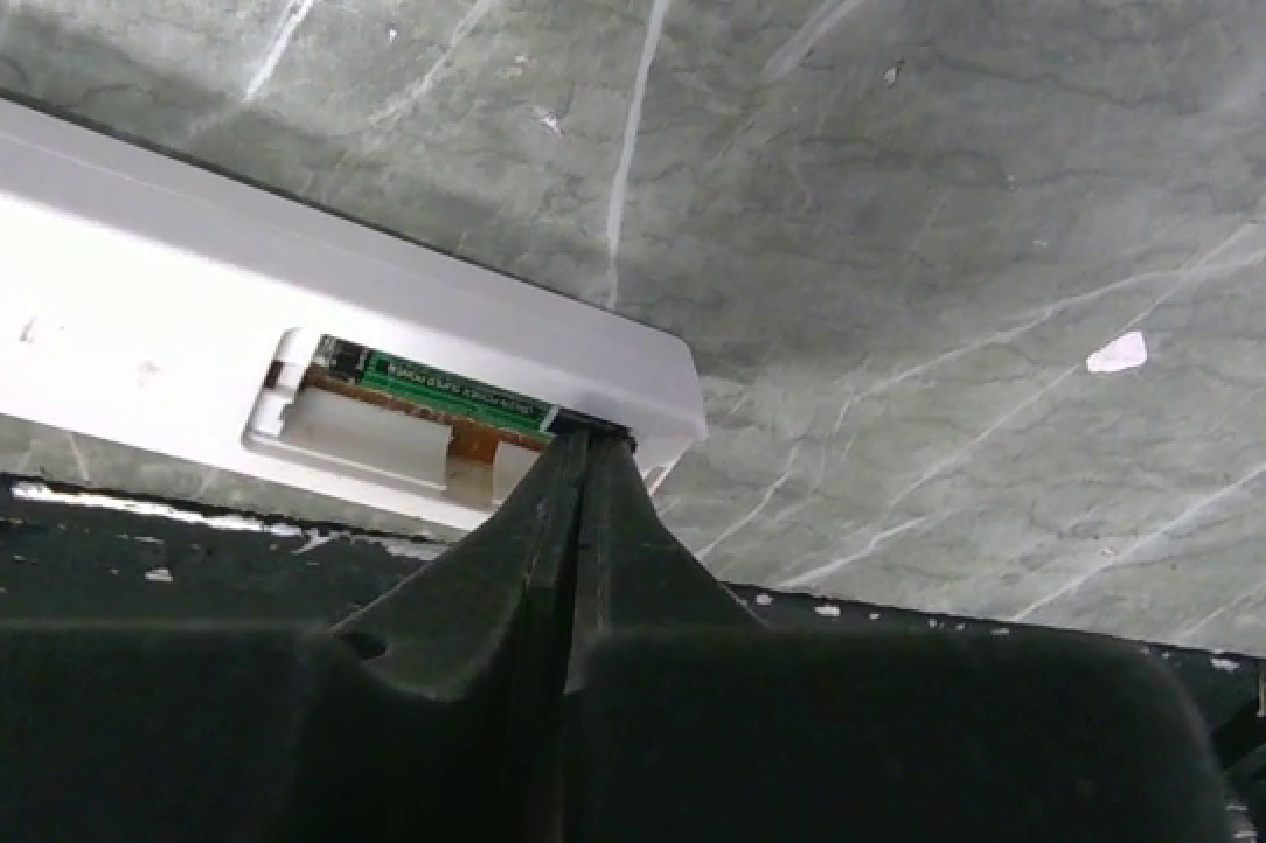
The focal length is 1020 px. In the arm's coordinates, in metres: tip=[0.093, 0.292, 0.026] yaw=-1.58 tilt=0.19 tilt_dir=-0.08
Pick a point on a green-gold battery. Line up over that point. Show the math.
Green-gold battery: pixel (435, 393)
Where the gripper would land: (588, 370)
Gap right in the image ≈ -0.021 m
Gap up in the image ≈ 0.012 m, after correcting for the viewing angle (in raw pixels, the point is below the landing spot)
Image right, in the arm's axes = (cos(yaw), sin(yaw)) = (cos(-1.58), sin(-1.58)) = (-0.009, -1.000)
Image up, in the arm's axes = (-sin(yaw), cos(yaw)) = (1.000, -0.009)
Move = gap right × image right + gap up × image up = -0.021 × (-0.009, -1.000) + 0.012 × (1.000, -0.009) = (0.012, 0.021) m
Target = tip + move = (0.093, 0.292) + (0.012, 0.021) = (0.105, 0.313) m
Distance to move = √(0.012² + 0.021²) = 0.024 m
Lined up to begin with (within 0.02 m)? 0.024 ≥ 0.02, so no
